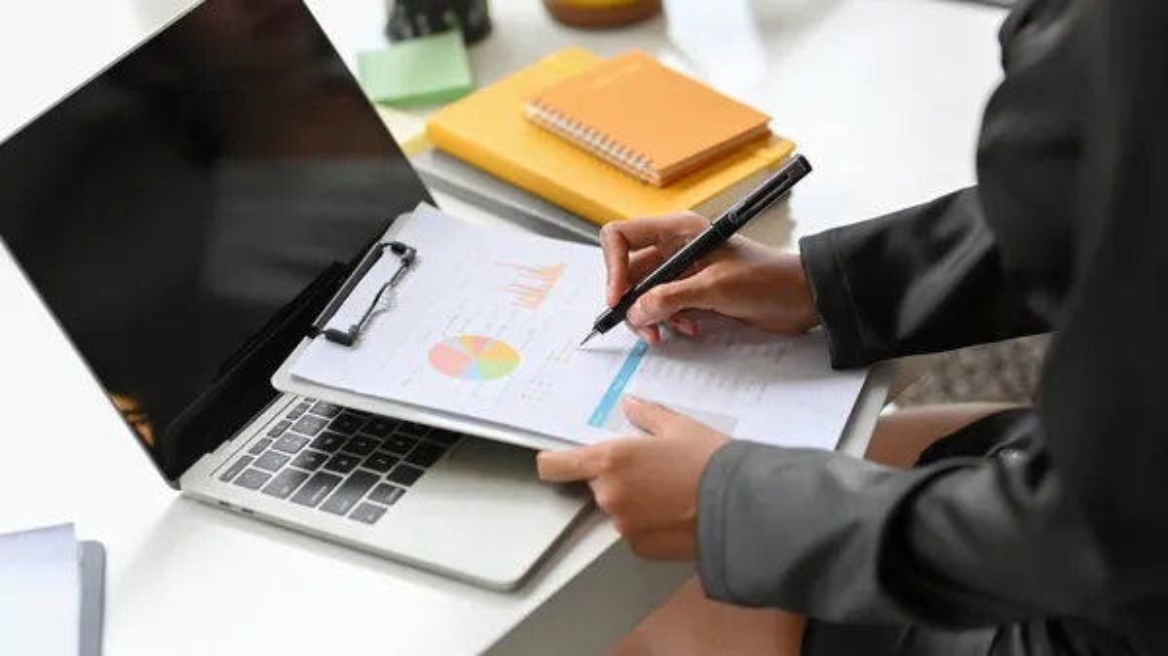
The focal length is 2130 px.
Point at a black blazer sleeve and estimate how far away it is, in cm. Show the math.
Pixel: (913, 283)
Endpoints: (812, 289), (1019, 291)
Apparent span = √((1019 − 812)² + (291 − 289)²) = 207 px
Physical span ≈ 10.3 cm
Distance from the camera = focal length × physical span / apparent span = 2130 × 10.3 / 207 = 106.0 cm
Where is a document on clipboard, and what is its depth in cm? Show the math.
Pixel: (536, 361)
Endpoints: (329, 310), (855, 400)
Apparent span = √((855 − 329)² + (400 − 310)²) = 534 px
Physical span ≈ 26.3 cm
Distance from the camera = focal length × physical span / apparent span = 2130 × 26.3 / 534 = 104.9 cm
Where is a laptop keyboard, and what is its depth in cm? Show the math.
Pixel: (339, 460)
Endpoints: (228, 466), (458, 438)
Apparent span = √((458 − 228)² + (466 − 438)²) = 232 px
Physical span ≈ 11.1 cm
Distance from the camera = focal length × physical span / apparent span = 2130 × 11.1 / 232 = 101.9 cm
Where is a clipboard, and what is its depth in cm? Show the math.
Pixel: (396, 407)
Endpoints: (310, 329), (575, 446)
Apparent span = √((575 − 310)² + (446 − 329)²) = 290 px
Physical span ≈ 13.7 cm
Distance from the camera = focal length × physical span / apparent span = 2130 × 13.7 / 290 = 100.6 cm
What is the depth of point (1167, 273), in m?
0.810
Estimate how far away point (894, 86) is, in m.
1.287
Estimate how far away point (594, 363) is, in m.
1.048
